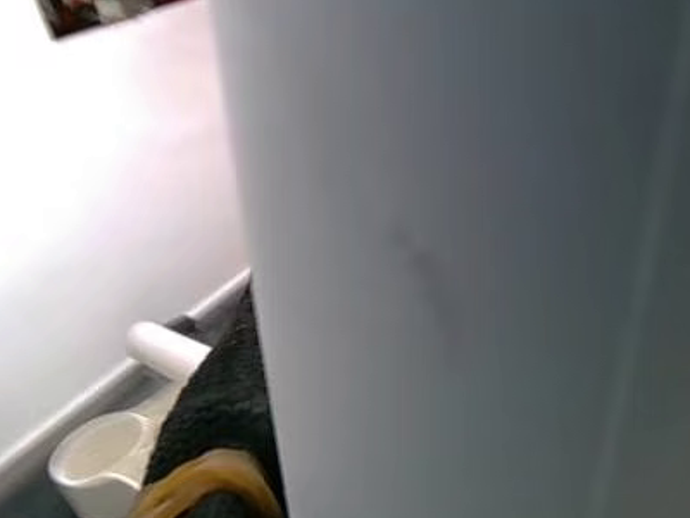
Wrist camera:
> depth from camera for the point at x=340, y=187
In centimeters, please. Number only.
5.2
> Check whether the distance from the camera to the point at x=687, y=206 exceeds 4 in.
no
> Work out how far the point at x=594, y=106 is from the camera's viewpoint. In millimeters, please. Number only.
43
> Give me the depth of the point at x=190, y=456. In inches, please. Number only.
2.6
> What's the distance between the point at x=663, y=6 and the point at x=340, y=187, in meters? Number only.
0.025
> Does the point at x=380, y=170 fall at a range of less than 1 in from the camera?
no
